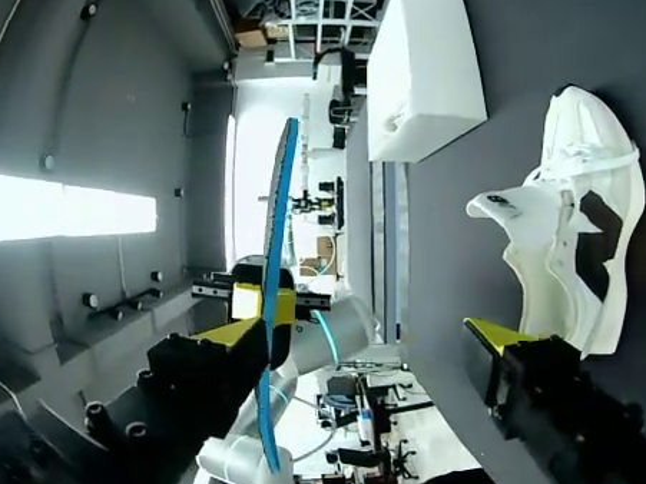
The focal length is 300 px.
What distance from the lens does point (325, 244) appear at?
467.3 cm

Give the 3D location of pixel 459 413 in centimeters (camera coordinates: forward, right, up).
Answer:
(55.8, 29.2, -40.3)

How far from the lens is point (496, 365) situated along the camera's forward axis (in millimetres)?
77

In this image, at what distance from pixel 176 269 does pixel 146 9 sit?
3920 millimetres

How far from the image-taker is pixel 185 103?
4.40 m

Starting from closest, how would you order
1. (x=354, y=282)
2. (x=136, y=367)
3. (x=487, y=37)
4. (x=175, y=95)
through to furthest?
(x=487, y=37)
(x=354, y=282)
(x=136, y=367)
(x=175, y=95)

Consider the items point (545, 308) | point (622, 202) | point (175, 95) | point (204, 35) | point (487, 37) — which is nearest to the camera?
point (622, 202)

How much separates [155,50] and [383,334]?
14.287 ft

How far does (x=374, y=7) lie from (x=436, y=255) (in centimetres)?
416.0

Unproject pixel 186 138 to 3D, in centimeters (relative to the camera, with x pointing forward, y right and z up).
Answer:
(467.9, -244.5, 173.4)

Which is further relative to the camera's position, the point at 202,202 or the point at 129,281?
the point at 202,202

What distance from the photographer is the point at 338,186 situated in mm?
3873

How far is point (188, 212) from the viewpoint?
4832 mm

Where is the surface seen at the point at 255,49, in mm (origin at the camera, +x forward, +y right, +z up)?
(4525, -1337, 3395)

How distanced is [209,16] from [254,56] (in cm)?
128.6

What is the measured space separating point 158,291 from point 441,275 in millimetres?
3921

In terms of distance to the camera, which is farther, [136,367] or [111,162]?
[136,367]

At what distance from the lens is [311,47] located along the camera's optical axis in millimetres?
4404

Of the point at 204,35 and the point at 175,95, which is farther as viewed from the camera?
the point at 175,95

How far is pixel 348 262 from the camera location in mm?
2705

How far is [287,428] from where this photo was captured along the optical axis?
4.77m

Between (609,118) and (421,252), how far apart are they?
669 mm

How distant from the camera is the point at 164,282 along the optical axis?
13.539 feet
